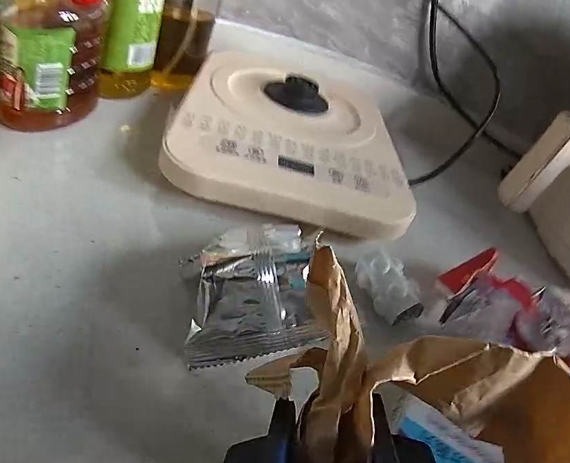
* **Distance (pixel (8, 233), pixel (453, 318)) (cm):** 24.0
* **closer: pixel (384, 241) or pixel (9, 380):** pixel (9, 380)
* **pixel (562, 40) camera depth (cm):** 37.0
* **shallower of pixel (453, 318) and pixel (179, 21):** pixel (453, 318)
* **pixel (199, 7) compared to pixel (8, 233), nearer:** pixel (8, 233)
